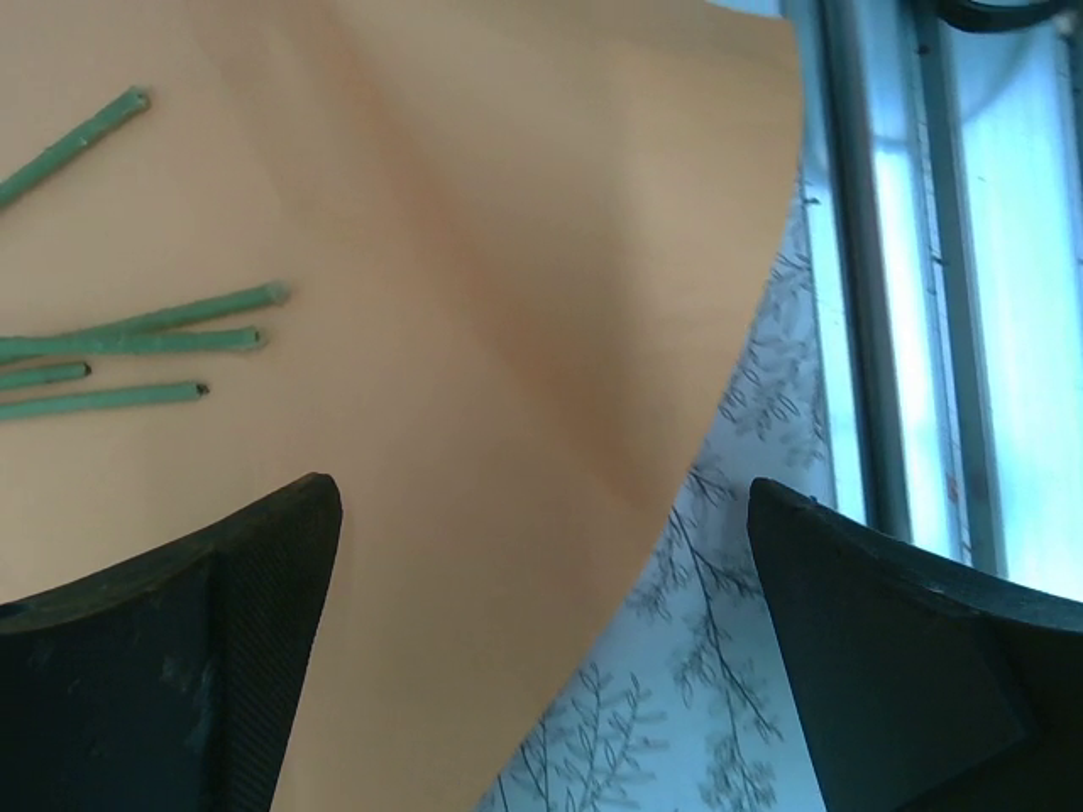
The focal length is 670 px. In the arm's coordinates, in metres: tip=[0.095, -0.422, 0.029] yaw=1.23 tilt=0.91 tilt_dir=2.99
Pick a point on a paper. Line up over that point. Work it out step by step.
Paper: at (516, 202)
Going straight down, the gripper lands at: (558, 483)
Error right in the image: about -0.011 m
Error up in the image: about 0.072 m
Image right, in the arm's axes = (cos(yaw), sin(yaw)) = (cos(1.23), sin(1.23)) = (0.334, 0.942)
Image up, in the arm's axes = (-sin(yaw), cos(yaw)) = (-0.942, 0.334)
Move = error right * image right + error up * image up = -0.011 * (0.334, 0.942) + 0.072 * (-0.942, 0.334) = (-0.071, 0.014) m
New position = tip + move = (0.095, -0.422) + (-0.071, 0.014) = (0.024, -0.408) m
Distance to move = sqrt((-0.071)^2 + 0.014^2) = 0.072 m
Lined up before the move (within 0.02 m)? 0.072 >= 0.02, so no
